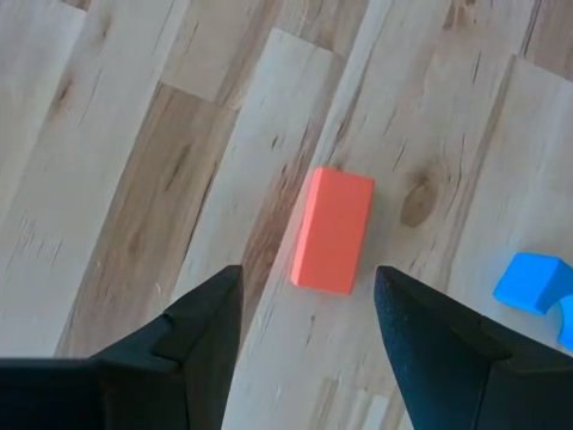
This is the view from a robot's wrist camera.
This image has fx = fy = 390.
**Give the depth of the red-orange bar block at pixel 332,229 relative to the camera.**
19 cm

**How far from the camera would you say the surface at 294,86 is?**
20 cm

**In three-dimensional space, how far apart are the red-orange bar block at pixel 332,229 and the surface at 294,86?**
8 cm

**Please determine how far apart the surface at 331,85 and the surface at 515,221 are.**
13 cm

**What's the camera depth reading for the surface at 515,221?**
22 cm

